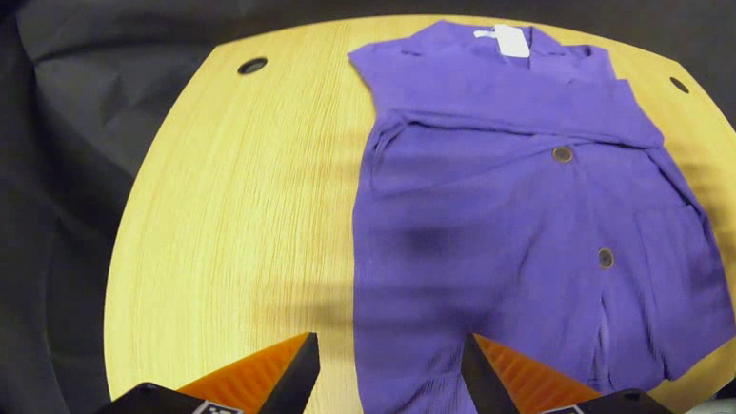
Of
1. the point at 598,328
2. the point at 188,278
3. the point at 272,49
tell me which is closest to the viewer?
the point at 598,328

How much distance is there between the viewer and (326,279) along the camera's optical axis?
26.8 centimetres

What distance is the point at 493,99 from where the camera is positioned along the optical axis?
0.335 m

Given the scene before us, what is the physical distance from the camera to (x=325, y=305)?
256 millimetres

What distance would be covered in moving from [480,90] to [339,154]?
202 mm

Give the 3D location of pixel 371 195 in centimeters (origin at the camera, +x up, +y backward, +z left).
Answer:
(1.3, -29.5, -0.4)

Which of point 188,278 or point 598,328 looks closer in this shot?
point 598,328

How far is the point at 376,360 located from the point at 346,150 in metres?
0.246

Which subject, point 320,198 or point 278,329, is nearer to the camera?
point 278,329

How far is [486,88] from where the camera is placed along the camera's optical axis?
0.347 meters

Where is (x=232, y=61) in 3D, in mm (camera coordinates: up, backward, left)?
(324, -488, 266)

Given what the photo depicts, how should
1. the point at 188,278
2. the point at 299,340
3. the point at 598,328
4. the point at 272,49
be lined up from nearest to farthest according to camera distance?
the point at 299,340
the point at 598,328
the point at 188,278
the point at 272,49

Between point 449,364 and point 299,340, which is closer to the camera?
point 299,340

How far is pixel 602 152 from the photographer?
0.279 meters

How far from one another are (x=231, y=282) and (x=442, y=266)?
0.681ft

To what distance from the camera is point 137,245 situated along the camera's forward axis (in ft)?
1.063

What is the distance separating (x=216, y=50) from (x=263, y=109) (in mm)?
323

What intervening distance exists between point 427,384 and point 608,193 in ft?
0.940

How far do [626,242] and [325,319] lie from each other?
312mm

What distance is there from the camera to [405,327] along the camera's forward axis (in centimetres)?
23.0

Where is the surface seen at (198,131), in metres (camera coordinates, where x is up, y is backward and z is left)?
(0.135, -0.407, 0.262)

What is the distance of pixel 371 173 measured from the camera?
0.308 m

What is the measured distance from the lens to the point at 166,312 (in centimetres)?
27.4
